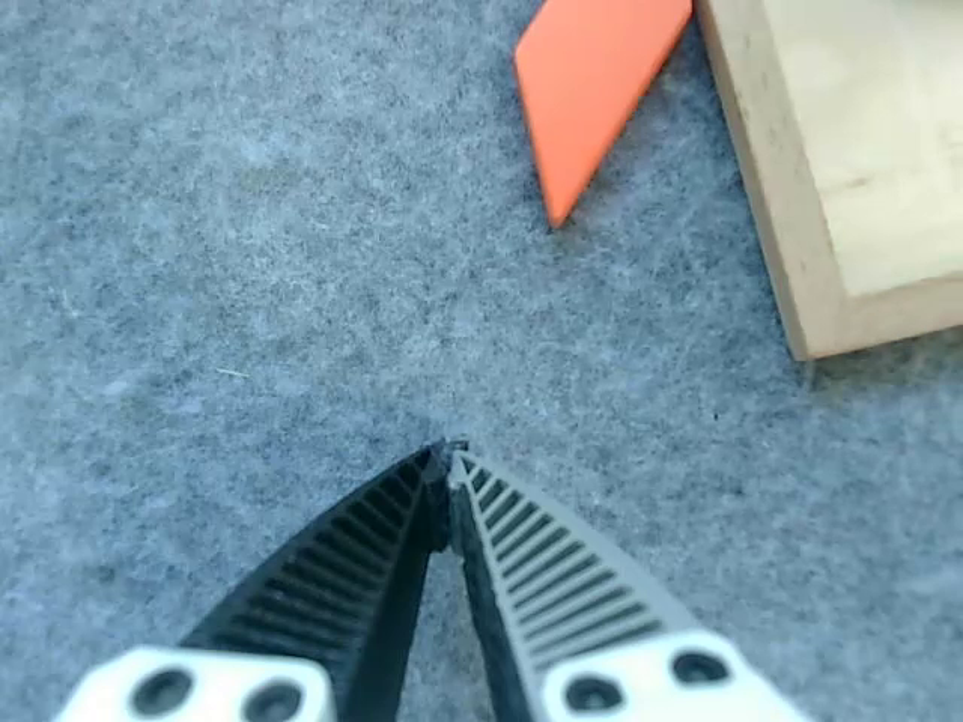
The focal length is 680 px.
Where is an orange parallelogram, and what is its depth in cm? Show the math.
Pixel: (590, 56)
Opposite edges: (516, 47), (627, 117)
Size in pixels = sqrt((627 - 516)^2 + (117 - 47)^2) = 131 px
Physical size ≈ 2.5 cm
Distance = focal length * physical size / size in pixels = 680 * 2.5 / 131 = 13.0 cm
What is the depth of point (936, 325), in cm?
11.7
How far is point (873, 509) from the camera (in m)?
0.123
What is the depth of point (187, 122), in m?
0.146
